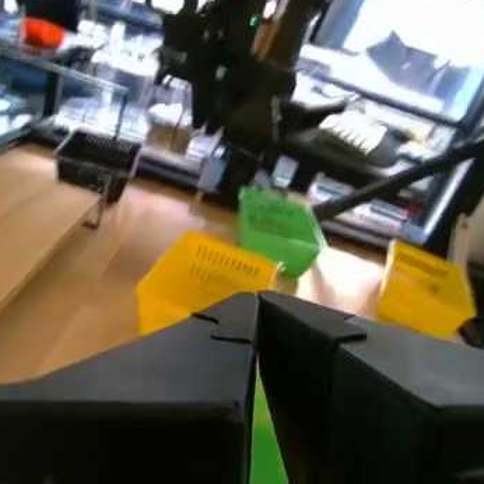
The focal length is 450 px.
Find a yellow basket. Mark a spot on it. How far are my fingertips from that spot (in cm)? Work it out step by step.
Where the fingertips would meet: at (255, 316), depth ≈ 11.0 cm
Yellow basket: at (425, 301), depth ≈ 59.4 cm
Ahead = object depth - fingertip depth = 59.4 - 11.0 = 48.4 cm
Right of the fingertips ≈ 27.0 cm
Down from the fingertips ≈ 6.6 cm
Distance = sqrt(ahead^2 + right^2 + down^2) = sqrt(48.4^2 + 27.0^2 + 6.6^2) = 55.8 cm
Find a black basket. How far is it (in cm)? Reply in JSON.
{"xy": [105, 171], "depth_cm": 64.9}
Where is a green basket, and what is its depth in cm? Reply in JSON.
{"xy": [276, 218], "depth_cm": 76.0}
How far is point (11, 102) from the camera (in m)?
3.289
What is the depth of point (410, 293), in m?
0.598
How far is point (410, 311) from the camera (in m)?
0.606
